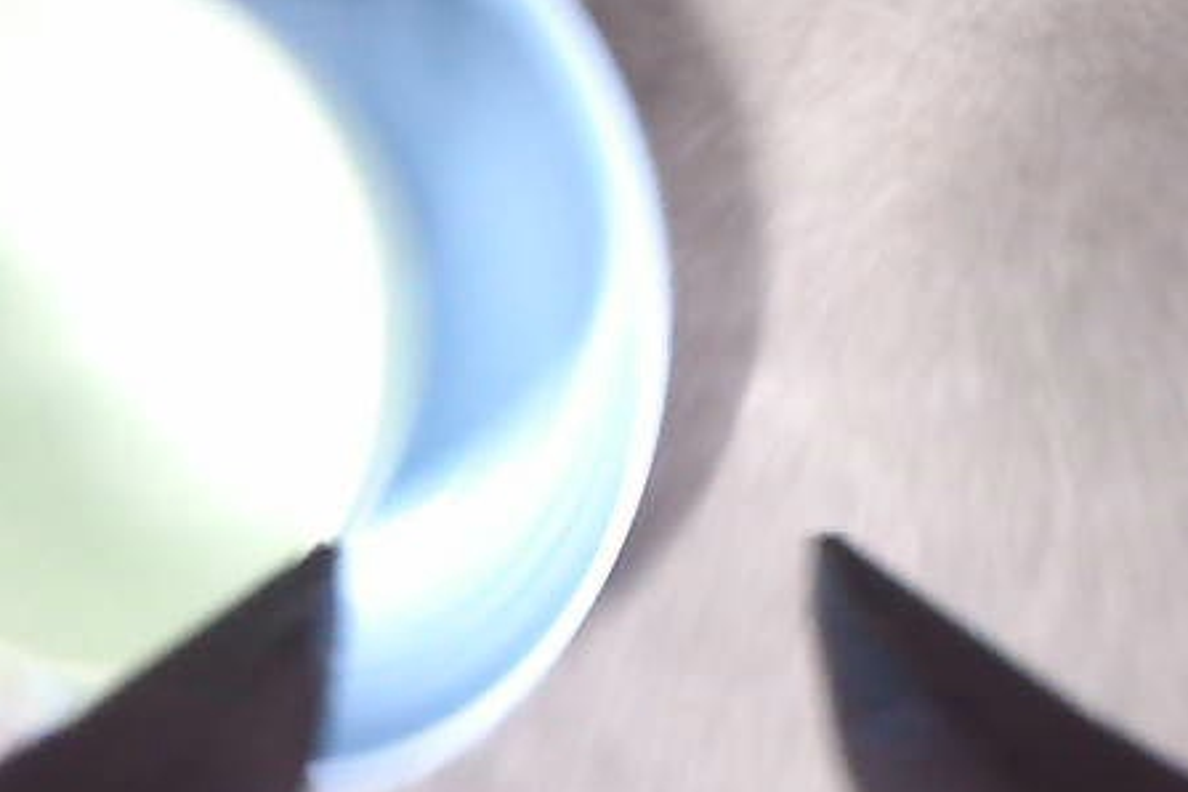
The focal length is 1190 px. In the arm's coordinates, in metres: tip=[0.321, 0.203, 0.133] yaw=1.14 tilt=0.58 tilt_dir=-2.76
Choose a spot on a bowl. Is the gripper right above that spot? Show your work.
Bowl: pixel (73, 306)
Spot straight below the gripper: (820, 464)
Error right in the image ~ -0.152 m
Error up in the image ~ 0.027 m
Image right, in the arm's axes = (cos(yaw), sin(yaw)) = (cos(1.14), sin(1.14)) = (0.418, 0.909)
Image up, in the arm's axes = (-sin(yaw), cos(yaw)) = (-0.909, 0.418)
Move = error right * image right + error up * image up = -0.152 * (0.418, 0.909) + 0.027 * (-0.909, 0.418) = (-0.088, -0.127) m
New position = tip + move = (0.321, 0.203) + (-0.088, -0.127) = (0.233, 0.076) m
Distance to move = sqrt((-0.088)**2 + (-0.127)**2) = 0.155 m
Lined up (within 0.02 m)? 0.155 >= 0.02, so no
